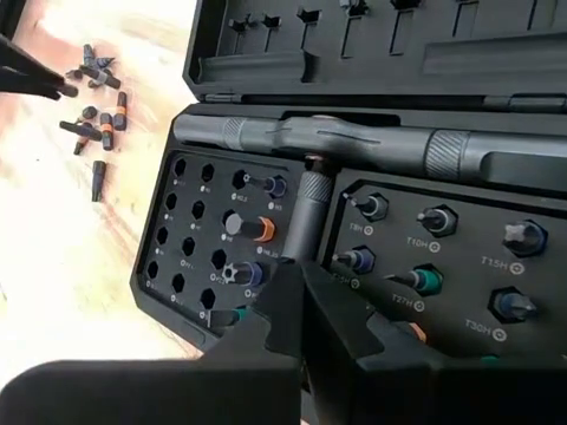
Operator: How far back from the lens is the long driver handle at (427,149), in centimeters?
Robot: It's about 10.2 cm away.
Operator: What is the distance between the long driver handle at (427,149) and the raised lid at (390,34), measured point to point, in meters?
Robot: They're about 0.044 m apart.
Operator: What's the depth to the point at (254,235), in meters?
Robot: Looks like 0.129 m.
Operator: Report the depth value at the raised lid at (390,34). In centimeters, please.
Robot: 12.1 cm or so.
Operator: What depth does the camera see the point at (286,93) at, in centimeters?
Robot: It's about 13.8 cm away.
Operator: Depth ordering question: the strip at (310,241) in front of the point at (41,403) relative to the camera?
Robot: no
